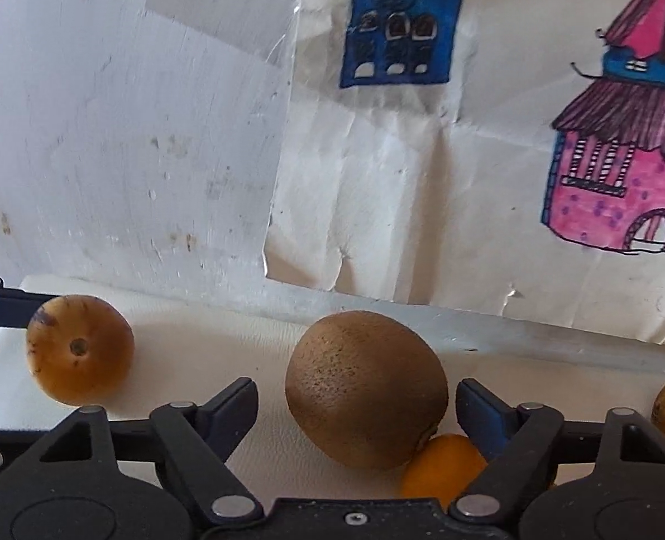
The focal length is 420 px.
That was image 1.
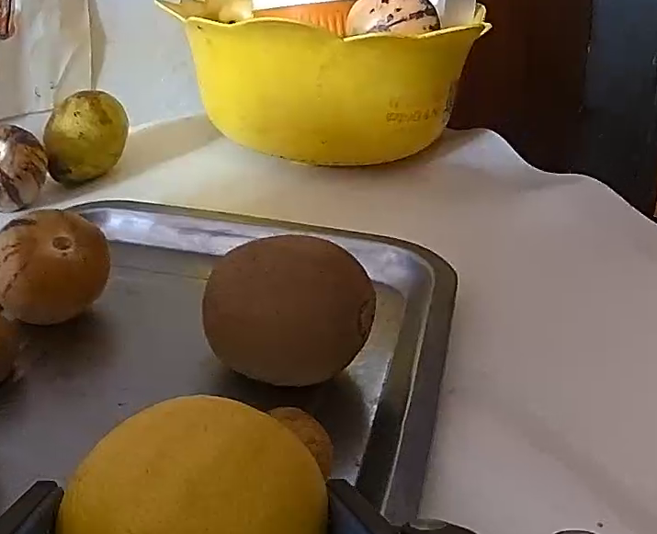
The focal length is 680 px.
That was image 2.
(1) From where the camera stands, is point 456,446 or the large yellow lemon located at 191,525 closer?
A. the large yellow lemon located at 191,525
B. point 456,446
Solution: A.
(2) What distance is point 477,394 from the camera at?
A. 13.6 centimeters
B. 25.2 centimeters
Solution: B.
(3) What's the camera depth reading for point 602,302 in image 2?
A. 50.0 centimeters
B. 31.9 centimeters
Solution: B.
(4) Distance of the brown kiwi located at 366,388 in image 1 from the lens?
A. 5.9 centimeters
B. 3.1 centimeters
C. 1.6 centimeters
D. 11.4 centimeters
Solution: D.
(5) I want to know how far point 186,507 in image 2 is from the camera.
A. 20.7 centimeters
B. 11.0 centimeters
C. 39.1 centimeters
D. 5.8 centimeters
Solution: B.
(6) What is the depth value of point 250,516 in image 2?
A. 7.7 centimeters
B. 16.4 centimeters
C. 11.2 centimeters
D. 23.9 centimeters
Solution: C.
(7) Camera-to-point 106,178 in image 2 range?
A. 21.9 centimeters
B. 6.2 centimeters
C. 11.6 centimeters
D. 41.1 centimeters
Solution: D.
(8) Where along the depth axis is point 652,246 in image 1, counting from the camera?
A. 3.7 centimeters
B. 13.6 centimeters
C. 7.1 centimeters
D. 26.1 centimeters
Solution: B.
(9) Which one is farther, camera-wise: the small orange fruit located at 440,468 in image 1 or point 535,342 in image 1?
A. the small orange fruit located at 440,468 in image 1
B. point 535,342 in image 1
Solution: B.
